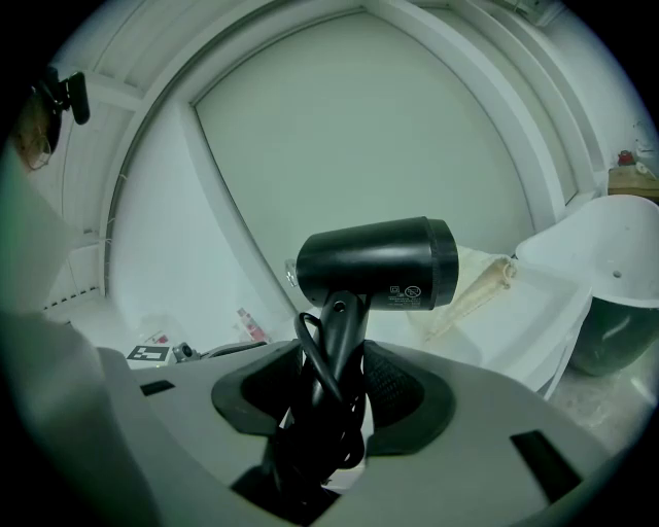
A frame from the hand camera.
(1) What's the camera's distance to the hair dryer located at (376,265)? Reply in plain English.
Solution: That's 11.4 cm.
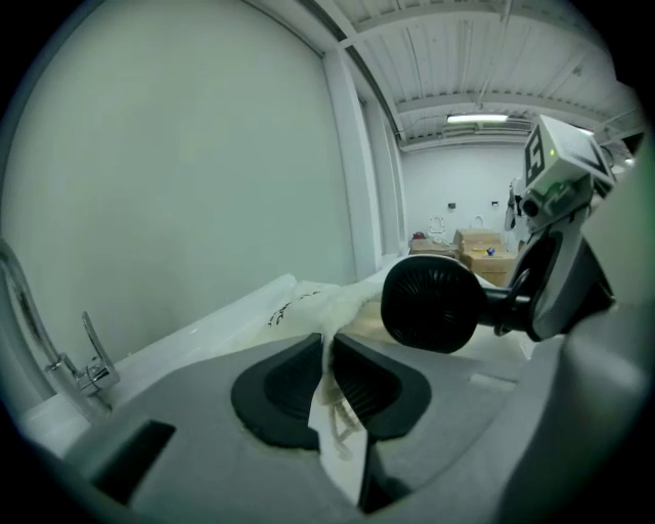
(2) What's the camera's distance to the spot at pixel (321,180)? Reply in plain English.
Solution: That's 82.2 cm.
